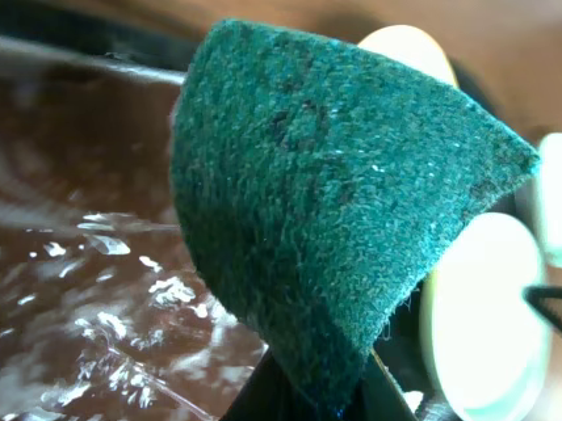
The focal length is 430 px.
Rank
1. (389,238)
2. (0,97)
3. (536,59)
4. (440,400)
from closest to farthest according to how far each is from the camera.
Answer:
(389,238)
(0,97)
(440,400)
(536,59)

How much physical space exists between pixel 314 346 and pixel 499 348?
42.2 cm

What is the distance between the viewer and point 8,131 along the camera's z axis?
18.3 cm

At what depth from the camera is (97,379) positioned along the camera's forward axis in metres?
0.203

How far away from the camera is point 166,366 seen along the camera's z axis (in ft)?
0.730

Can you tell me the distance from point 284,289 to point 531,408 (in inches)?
23.41

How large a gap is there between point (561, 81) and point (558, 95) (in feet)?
0.097

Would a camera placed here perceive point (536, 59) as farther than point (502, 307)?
Yes

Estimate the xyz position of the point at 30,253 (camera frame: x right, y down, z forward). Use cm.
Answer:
(-10.4, 1.8, 18.8)

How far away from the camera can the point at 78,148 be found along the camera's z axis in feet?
0.654

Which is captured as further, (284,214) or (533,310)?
(533,310)

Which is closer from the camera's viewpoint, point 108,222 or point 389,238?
point 389,238

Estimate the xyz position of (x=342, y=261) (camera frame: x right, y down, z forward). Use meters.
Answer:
(0.010, 0.008, 0.068)

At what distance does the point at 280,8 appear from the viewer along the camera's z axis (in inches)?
11.26

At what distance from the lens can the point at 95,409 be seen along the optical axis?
0.664 ft

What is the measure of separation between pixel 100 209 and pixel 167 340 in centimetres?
7.4

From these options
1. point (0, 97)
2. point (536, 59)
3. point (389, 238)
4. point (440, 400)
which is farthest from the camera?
point (536, 59)

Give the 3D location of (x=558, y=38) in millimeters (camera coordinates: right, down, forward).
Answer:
(447, -278, 641)

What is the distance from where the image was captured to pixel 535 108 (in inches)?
22.41

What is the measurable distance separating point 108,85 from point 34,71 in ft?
0.097

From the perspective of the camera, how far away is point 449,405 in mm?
363

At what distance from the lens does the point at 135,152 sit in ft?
0.706

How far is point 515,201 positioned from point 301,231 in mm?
478
